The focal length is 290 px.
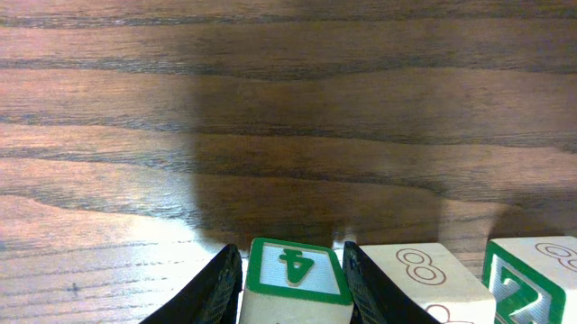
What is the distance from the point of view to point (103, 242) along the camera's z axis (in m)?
0.10

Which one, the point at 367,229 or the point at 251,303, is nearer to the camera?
the point at 251,303

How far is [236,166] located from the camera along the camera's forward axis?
9.8 cm

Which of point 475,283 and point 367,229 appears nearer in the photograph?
point 475,283

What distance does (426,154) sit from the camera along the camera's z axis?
0.10 m

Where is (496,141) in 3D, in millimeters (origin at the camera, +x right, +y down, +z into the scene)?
(71, -6, 98)

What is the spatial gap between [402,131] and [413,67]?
0.02m

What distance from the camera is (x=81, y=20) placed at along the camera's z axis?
87 millimetres

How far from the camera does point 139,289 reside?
0.11 m

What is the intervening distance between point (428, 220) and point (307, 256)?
0.05 metres

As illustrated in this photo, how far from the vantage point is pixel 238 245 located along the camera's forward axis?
104 millimetres

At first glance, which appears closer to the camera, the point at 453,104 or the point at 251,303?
the point at 251,303

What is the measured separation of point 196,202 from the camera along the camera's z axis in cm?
10.0

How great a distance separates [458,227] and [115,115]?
123 mm

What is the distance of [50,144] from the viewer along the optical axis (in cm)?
9.4

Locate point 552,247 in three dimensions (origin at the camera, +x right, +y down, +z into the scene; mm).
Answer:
(91, 29, 99)
